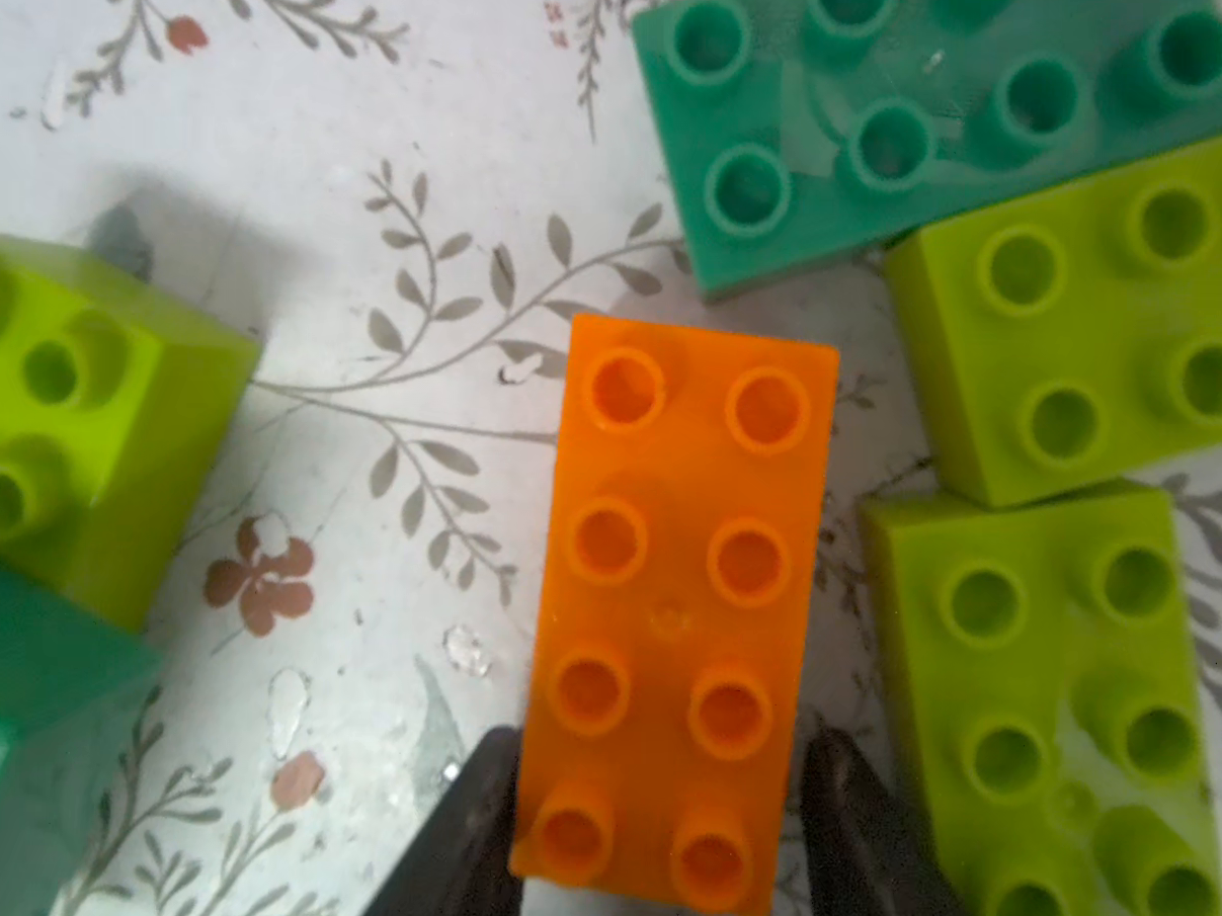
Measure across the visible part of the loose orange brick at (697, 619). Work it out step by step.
Physical size ≈ 3.4 cm
Edge pixels: (541, 601), (805, 633)
Size in the image = sqrt((805 - 541)^2 + (633 - 601)^2) = 266 px
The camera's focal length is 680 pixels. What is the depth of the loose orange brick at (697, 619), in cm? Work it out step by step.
Depth = focal length * physical size / size in the image = 680 * 3.4 / 266 = 8.7 cm
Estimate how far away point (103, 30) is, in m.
0.104
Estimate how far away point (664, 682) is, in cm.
8.5
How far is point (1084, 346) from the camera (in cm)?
7.5
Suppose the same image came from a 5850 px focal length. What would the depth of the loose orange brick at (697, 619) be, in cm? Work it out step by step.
Depth = focal length * physical size / size in the image = 5850 * 3.4 / 266 = 74.8 cm
